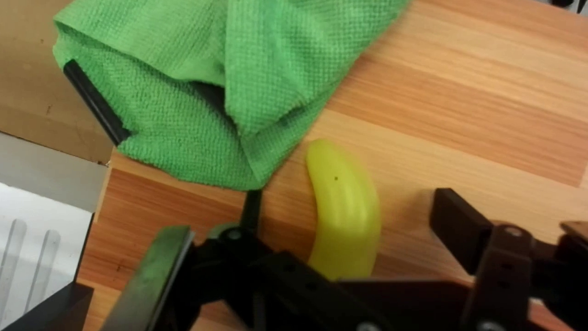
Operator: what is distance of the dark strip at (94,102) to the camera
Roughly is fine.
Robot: 6 in.
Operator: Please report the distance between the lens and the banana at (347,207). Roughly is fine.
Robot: 6 in.
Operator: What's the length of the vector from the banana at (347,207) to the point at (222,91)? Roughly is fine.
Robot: 3 in.
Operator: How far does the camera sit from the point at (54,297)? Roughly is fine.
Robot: 6 in.
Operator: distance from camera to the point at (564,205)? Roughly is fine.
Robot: 7 in.
